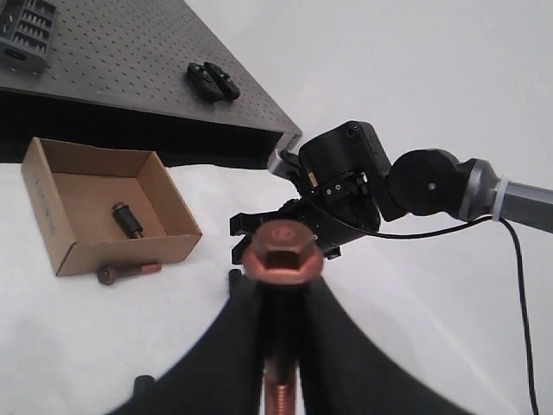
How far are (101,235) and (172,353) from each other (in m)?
0.15

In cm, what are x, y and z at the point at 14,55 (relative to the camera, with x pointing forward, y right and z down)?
(52.3, -31.9, -16.2)

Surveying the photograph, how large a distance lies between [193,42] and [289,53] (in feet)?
0.72

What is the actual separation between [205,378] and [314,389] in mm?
26

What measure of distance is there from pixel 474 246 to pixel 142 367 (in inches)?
22.17

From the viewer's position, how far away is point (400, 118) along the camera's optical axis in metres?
0.80

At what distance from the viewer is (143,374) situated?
388 mm

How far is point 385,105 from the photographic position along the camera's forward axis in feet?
2.68

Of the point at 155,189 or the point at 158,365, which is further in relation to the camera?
the point at 155,189

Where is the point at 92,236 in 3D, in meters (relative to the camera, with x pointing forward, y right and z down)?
(0.469, -0.202, 0.052)

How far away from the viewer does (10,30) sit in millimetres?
539

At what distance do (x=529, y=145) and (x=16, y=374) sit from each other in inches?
27.74

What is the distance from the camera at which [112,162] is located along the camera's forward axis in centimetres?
54.4

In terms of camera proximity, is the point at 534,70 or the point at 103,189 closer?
the point at 103,189

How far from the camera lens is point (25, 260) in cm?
40.6

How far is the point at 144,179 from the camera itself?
57.2 cm

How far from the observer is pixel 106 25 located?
2.535 feet

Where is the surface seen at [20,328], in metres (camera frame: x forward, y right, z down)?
(0.358, -0.213, 0.116)

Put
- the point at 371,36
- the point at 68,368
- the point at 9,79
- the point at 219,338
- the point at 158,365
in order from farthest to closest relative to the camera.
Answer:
the point at 371,36 → the point at 9,79 → the point at 158,365 → the point at 68,368 → the point at 219,338

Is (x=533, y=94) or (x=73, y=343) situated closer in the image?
(x=73, y=343)

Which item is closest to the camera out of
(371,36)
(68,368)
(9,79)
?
(68,368)

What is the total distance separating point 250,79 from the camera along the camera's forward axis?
1011mm

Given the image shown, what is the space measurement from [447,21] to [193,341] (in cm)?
65.1
